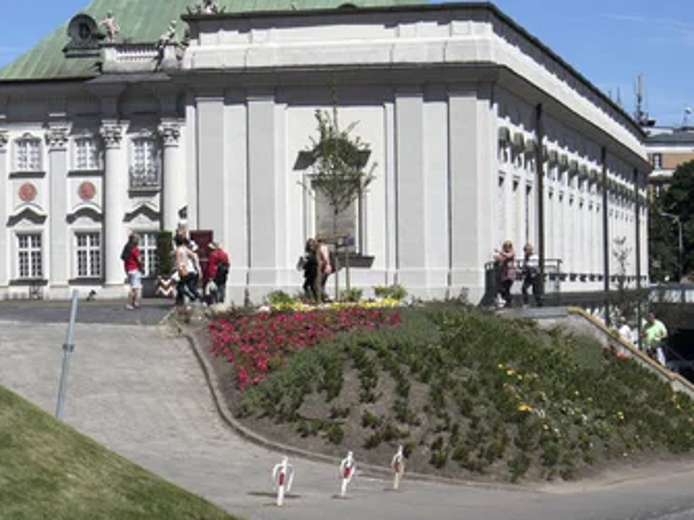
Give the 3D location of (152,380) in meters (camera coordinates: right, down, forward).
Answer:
(-3.51, 2.16, 32.33)

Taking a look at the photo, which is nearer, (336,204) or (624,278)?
(336,204)

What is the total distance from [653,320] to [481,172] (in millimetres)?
7008

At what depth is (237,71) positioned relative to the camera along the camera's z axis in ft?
171

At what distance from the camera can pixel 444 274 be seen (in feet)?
171

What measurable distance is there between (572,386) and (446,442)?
5525 millimetres

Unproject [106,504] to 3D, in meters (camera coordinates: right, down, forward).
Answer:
(-2.30, 2.34, 17.19)

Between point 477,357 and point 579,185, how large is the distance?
128 ft

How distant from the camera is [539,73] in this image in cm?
5967

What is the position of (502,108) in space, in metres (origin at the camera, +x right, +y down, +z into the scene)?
(4.64, -4.52, 54.14)

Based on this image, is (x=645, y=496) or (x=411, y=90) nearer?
(x=645, y=496)

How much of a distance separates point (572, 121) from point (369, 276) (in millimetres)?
17200

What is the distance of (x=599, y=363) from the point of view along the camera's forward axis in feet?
125

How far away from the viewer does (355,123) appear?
51575 mm

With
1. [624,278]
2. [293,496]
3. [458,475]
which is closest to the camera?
[293,496]

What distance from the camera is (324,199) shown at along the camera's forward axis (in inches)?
2055

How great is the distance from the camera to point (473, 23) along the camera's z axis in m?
51.5

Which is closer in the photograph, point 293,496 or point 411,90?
point 293,496

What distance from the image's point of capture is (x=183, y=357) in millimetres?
34449

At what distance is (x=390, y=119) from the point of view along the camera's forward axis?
5225cm

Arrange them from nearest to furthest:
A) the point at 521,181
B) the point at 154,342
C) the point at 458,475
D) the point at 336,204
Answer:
the point at 458,475 < the point at 154,342 < the point at 336,204 < the point at 521,181

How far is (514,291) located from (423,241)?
9.81 ft

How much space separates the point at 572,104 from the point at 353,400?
1520 inches
